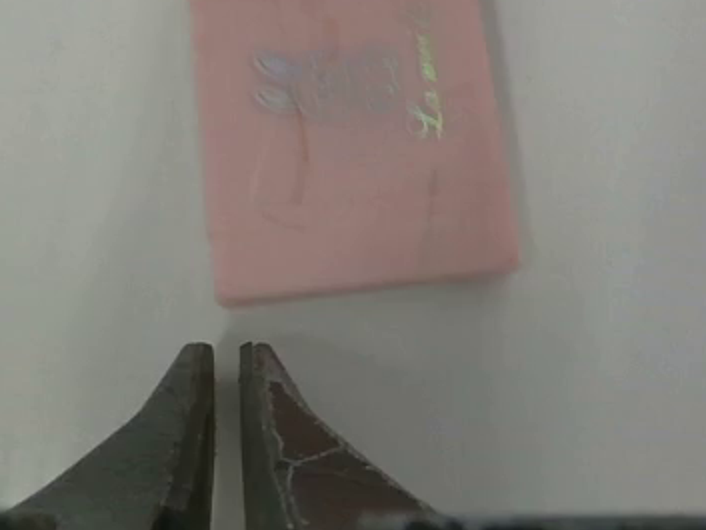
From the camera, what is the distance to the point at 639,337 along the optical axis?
0.155m

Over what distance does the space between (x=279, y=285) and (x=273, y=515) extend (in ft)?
0.244

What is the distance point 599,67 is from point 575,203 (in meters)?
0.026

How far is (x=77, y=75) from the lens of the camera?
166 mm

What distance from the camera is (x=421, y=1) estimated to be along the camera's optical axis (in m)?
0.157

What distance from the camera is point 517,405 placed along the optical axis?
153mm

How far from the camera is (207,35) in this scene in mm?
157

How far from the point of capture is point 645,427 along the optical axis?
15.2 centimetres

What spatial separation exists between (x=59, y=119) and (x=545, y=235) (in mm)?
94

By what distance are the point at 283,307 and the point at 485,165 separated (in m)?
0.043

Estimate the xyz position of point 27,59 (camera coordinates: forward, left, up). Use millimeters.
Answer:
(167, 66, 42)

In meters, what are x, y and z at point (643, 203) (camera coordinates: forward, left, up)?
(0.159, -0.050, 0.011)

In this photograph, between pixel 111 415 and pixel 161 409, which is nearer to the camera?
pixel 161 409

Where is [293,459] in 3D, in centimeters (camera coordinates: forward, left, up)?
(9.2, 0.7, -2.1)

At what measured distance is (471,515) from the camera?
15.0 cm

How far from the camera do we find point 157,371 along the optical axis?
0.508 ft

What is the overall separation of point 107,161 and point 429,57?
6.3 cm

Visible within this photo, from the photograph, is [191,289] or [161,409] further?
[191,289]

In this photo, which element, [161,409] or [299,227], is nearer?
[161,409]

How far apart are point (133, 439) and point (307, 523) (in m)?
0.031

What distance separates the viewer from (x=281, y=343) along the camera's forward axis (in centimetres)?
15.6
